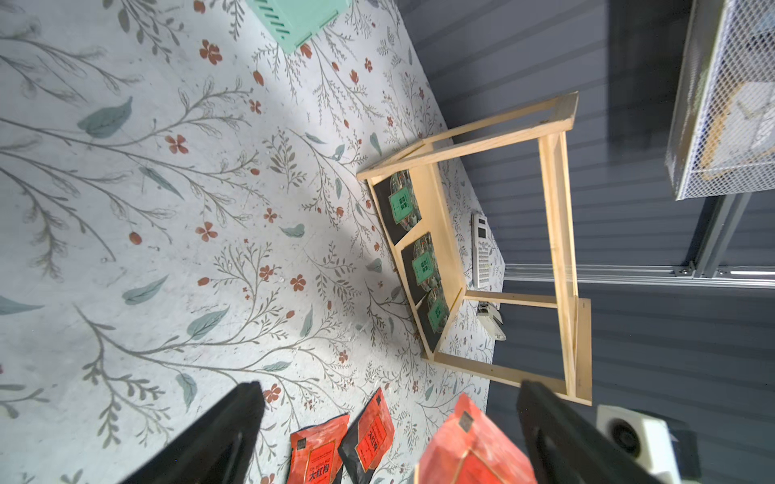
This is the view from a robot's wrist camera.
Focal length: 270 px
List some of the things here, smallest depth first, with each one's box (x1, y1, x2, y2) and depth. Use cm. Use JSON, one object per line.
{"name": "white camera", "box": [596, 405, 701, 484], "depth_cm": 16.8}
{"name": "wooden frame rack", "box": [357, 92, 592, 405], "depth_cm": 23.5}
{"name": "white plastic device", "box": [477, 302, 506, 341], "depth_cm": 67.0}
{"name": "white power strip", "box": [472, 213, 492, 288], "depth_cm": 67.3}

